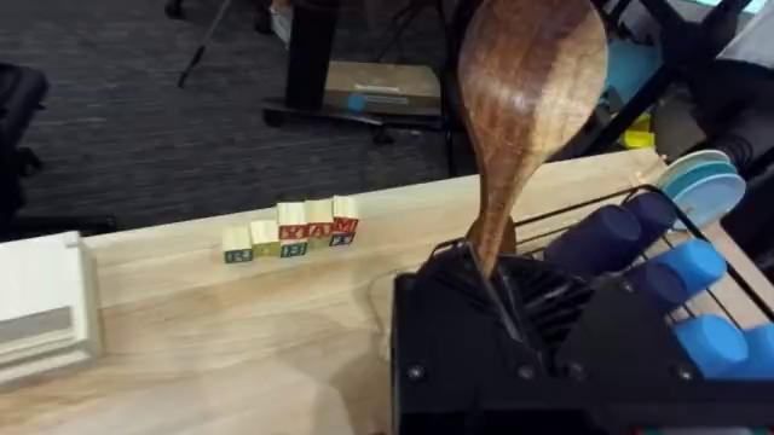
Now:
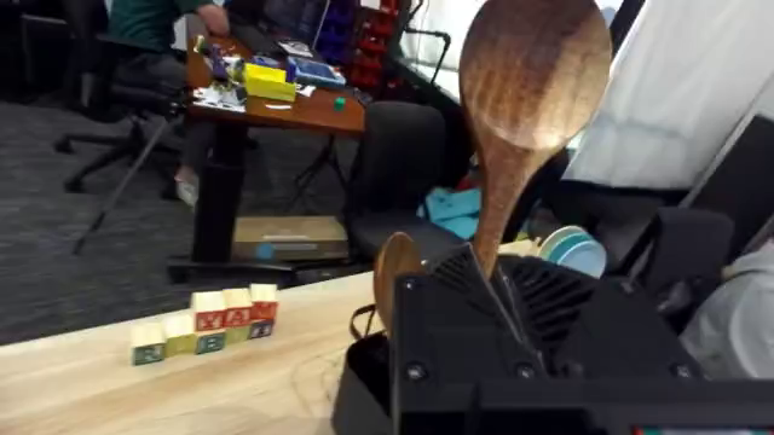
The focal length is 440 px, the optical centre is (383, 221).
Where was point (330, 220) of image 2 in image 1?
[424, 72]
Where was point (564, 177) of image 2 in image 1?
[721, 56]
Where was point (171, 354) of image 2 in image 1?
[258, 256]
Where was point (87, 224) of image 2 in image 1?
[189, 55]
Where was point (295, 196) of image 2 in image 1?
[392, 38]
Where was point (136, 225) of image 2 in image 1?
[233, 60]
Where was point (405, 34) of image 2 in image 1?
out of view
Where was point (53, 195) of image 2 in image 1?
[157, 20]
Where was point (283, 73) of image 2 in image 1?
out of view
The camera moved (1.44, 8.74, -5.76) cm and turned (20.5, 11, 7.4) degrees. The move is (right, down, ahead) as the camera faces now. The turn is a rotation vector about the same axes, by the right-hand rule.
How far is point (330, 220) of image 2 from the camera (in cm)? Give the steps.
Match in image 1: (424, 72)
Lens distortion: small
Corrected for the turn = (424, 72) rotated by (-20.5, -11, -7.4) degrees = (330, 236)
Shift in y = 236 - 220 = 16 px
Pixels from centre = 236 - 221 = 15 px
Depth = (focal length · move down - pixels from centre · move ahead) / shift = (440 · 8.74 - 15 · (-5.76)) / 16 = (3845.6 - (-86.4)) / 16 = 3932 / 16 = 245.8 cm
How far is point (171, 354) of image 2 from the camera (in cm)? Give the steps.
Match in image 1: (258, 256)
Lens distortion: small
Corrected for the turn = (258, 256) rotated by (-20.5, -11, -7.4) degrees = (157, 464)
Shift in y = 464 - 354 = 110 px
Pixels from centre = 464 - 221 = 243 px
Depth = (focal length · move down - pixels from centre · move ahead) / shift = (440 · 8.74 - 243 · (-5.76)) / 110 = (3845.6 - (-1399.68)) / 110 = 5245.28 / 110 = 47.7 cm
